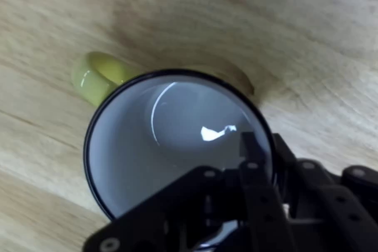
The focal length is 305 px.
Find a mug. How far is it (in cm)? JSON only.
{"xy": [189, 111], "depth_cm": 20.9}
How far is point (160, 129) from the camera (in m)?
0.21
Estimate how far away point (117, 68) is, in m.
0.20
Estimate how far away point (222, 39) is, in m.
0.21
